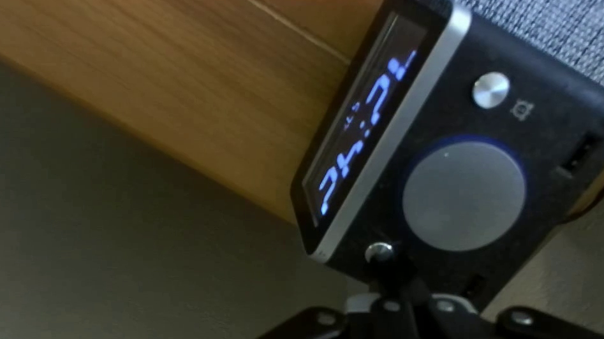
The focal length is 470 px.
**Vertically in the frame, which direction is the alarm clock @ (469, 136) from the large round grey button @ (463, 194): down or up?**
up

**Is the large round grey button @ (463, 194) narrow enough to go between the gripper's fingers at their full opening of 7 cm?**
yes

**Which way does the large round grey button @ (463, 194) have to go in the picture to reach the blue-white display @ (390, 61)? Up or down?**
up

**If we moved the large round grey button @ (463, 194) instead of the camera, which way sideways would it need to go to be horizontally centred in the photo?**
left

